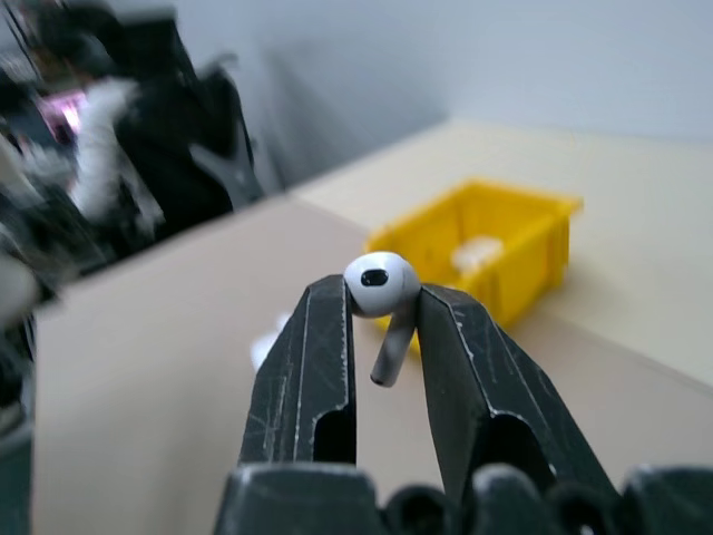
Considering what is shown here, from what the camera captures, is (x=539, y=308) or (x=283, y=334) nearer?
(x=283, y=334)

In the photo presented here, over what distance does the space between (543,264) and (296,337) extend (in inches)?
12.32

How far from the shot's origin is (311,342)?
0.068 m

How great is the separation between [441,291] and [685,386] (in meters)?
0.236

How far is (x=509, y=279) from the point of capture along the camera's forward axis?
0.323 meters

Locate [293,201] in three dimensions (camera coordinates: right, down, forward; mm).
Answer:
(-89, -101, 676)

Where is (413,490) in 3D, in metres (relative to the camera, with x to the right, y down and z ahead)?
(0.007, 0.026, 0.051)

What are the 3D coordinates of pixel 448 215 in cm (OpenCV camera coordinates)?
(8.9, -4.7, 40.7)

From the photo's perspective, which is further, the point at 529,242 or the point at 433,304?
the point at 529,242

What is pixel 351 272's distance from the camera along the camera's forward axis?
0.096 meters

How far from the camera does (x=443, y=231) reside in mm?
406

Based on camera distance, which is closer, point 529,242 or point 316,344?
point 316,344

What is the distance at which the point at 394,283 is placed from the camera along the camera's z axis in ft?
0.313

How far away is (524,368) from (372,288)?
37mm

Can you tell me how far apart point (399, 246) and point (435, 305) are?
11.74 inches

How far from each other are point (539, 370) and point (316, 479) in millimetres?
37

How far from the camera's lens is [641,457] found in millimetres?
219

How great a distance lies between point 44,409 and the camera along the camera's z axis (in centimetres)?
36.9

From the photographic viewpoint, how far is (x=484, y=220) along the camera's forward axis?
1.309 ft

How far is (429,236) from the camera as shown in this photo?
399 millimetres

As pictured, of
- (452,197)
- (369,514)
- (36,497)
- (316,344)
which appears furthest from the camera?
(452,197)

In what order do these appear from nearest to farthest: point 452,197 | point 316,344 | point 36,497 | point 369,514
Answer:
point 369,514
point 316,344
point 36,497
point 452,197
